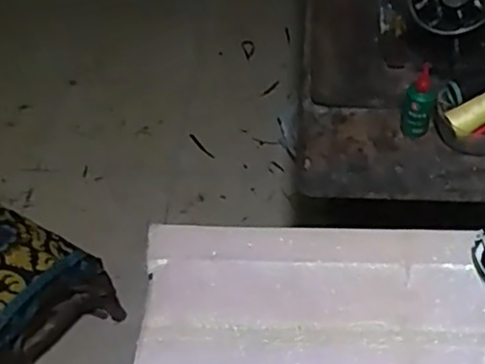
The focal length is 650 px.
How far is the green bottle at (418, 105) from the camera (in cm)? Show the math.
Edges: (428, 64), (408, 137)
True size ≈ 10.9 cm
Apparent size = sqrt((428 - 408)^2 + (137 - 64)^2) = 76 px
Depth = focal length * true size / apparent size = 650 * 10.9 / 76 = 93.2 cm
